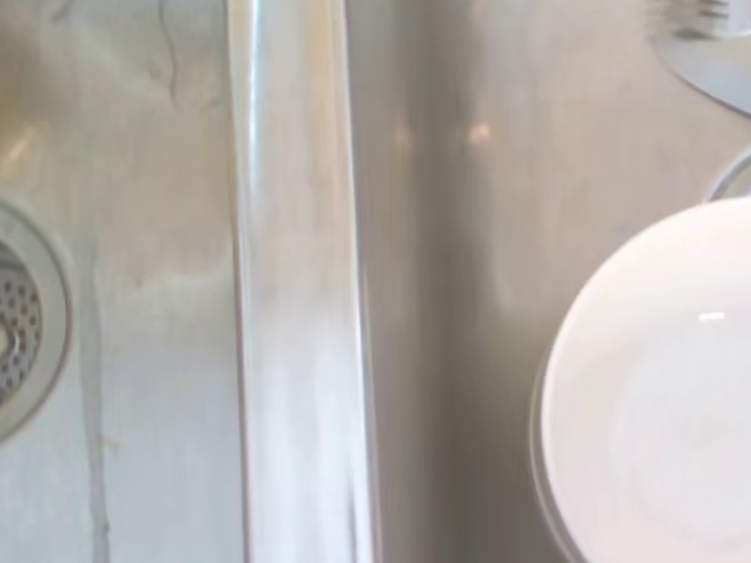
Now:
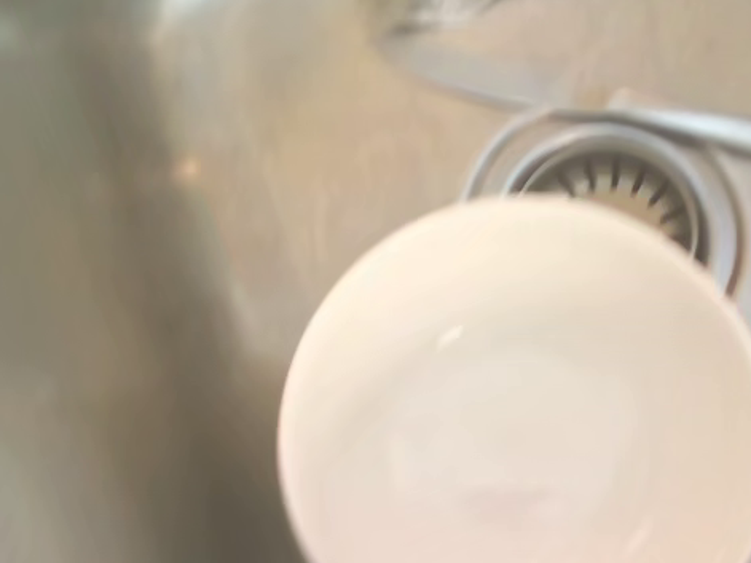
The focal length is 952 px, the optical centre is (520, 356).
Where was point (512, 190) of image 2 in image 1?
out of view
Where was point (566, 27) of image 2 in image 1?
out of view
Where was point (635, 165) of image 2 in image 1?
out of view
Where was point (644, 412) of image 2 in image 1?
out of view
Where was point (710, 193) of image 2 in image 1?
out of view
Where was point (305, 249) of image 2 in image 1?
[552, 214]
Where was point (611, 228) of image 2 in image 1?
out of view
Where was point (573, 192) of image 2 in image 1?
out of view
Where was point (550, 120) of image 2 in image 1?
out of view
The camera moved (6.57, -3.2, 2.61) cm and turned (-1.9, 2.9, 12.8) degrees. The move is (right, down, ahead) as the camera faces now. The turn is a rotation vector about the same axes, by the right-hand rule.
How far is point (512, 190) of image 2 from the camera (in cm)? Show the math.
Match in image 1: out of view, so can't triangulate
Estimated depth ≈ 40.0 cm
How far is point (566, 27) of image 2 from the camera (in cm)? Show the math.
Match in image 1: out of view, so can't triangulate
Estimated depth ≈ 40.5 cm
